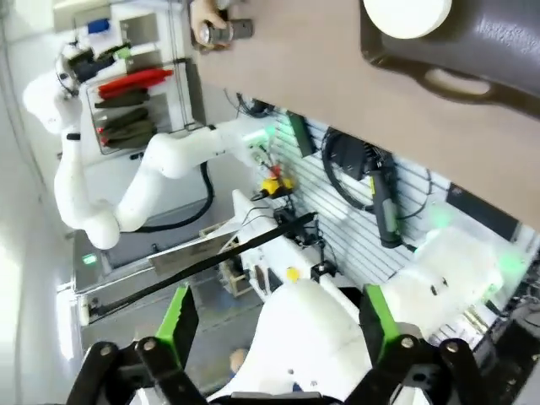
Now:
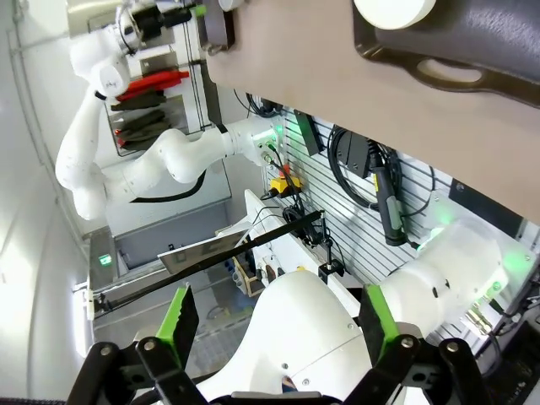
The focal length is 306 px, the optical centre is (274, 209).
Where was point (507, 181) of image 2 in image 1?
[509, 190]
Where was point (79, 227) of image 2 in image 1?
[63, 226]
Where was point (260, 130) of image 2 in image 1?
[250, 130]
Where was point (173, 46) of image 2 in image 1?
[157, 44]
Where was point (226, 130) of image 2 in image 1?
[215, 130]
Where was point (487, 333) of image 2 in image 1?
[483, 333]
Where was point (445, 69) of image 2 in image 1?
[453, 80]
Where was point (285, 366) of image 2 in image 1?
[291, 370]
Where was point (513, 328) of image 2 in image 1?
[502, 326]
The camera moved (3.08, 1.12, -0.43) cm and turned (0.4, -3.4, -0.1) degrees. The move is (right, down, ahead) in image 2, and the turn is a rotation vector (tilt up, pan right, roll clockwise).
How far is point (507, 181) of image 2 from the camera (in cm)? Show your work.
Match in image 1: (509, 190)
Lens distortion: too large to triangulate
Depth by eye ≈ 26.6 cm
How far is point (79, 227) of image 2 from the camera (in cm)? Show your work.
Match in image 1: (63, 226)
Lens distortion: too large to triangulate
Depth by eye ≈ 443.5 cm
